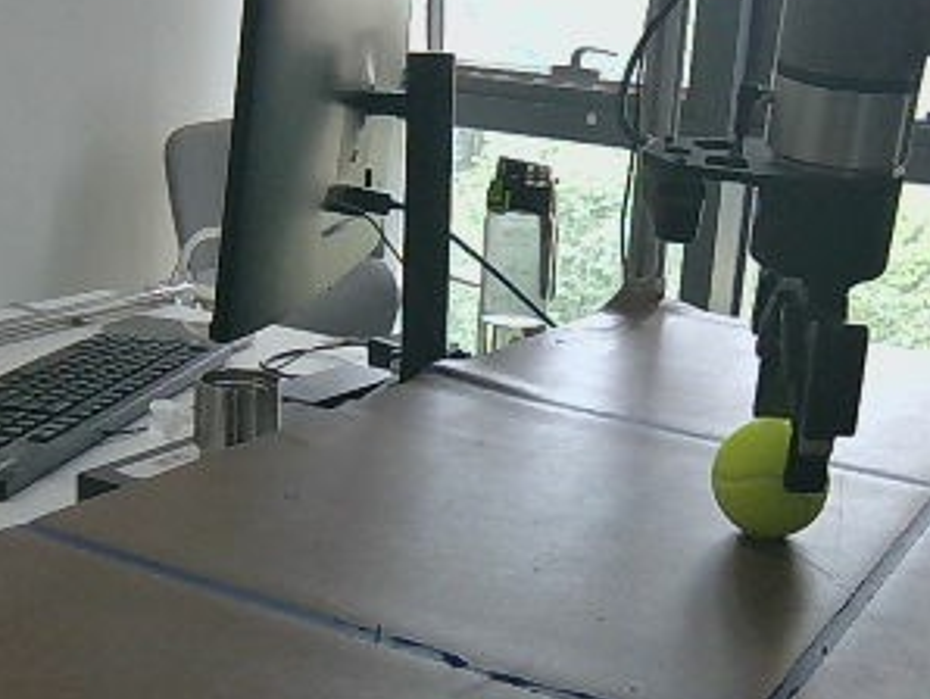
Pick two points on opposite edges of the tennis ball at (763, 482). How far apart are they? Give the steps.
Real span ≈ 6.5 cm
Edge pixels: (736, 428), (788, 531)
Apparent span = √((788 − 736)² + (531 − 428)²) = 115 px
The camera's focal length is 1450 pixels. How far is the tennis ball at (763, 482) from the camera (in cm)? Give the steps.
Depth = focal length × real span ÷ apparent span = 1450 × 6.5 ÷ 115 = 82.0 cm
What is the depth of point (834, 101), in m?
0.706
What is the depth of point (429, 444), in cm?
94.9
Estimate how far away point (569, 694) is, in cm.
62.6
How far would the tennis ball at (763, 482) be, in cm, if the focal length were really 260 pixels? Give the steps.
Depth = focal length × real span ÷ apparent span = 260 × 6.5 ÷ 115 = 14.7 cm
